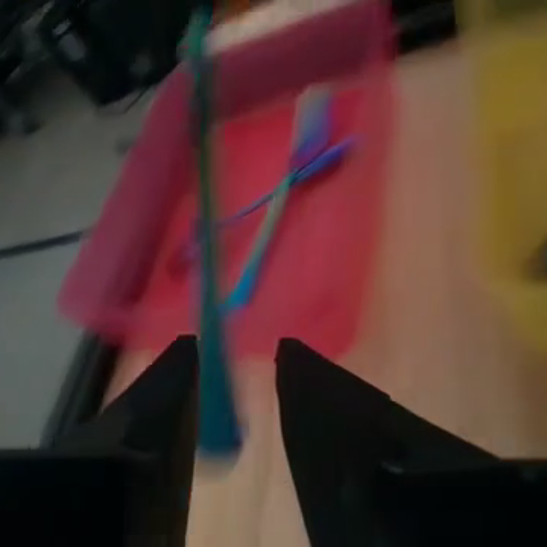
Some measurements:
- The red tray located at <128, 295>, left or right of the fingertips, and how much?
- 2.7 in left
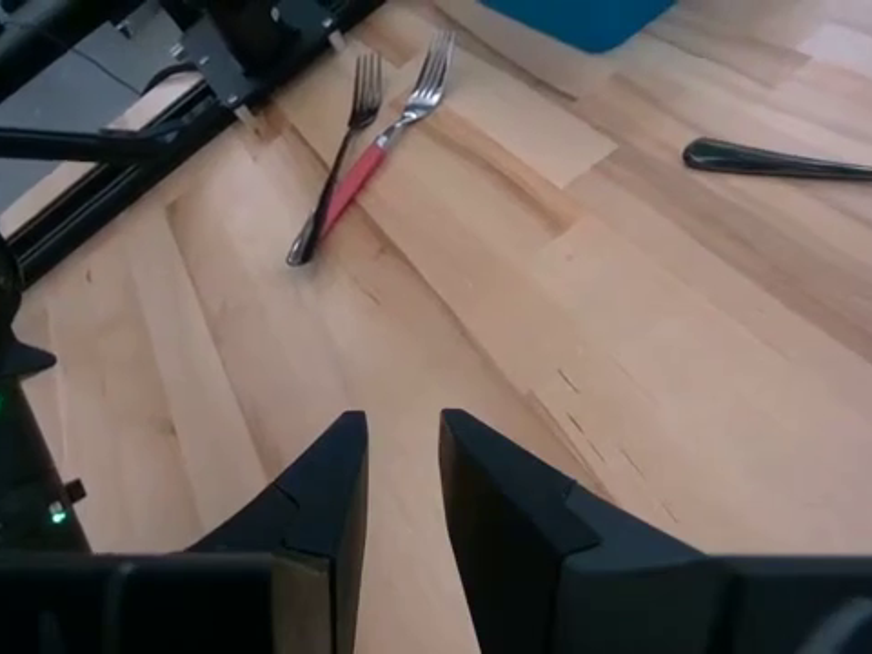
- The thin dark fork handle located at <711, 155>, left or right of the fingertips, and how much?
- 6.8 in right
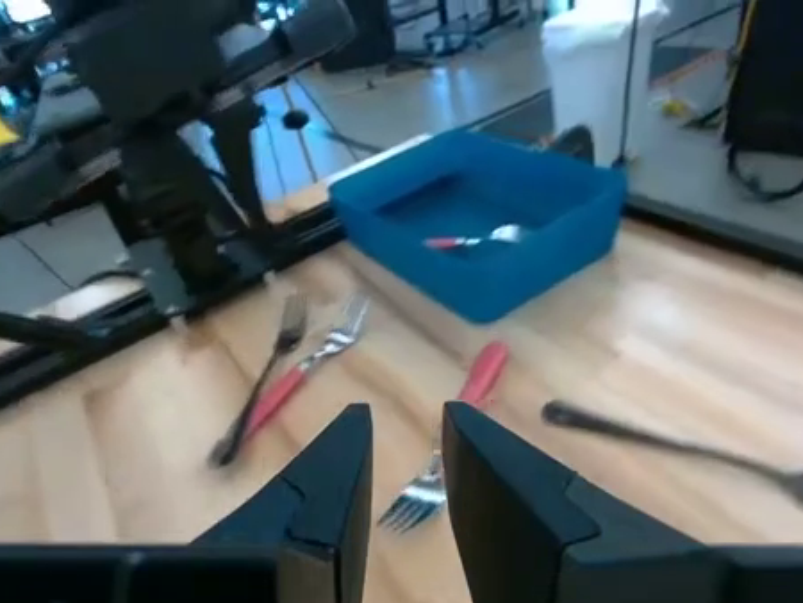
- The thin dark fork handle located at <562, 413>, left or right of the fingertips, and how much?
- 5.0 in right
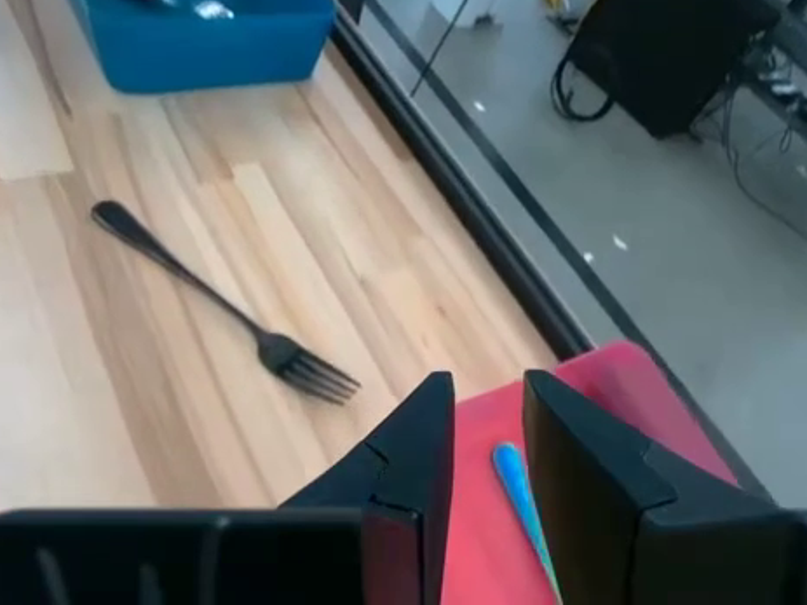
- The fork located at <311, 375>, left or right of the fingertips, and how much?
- 3.5 in left
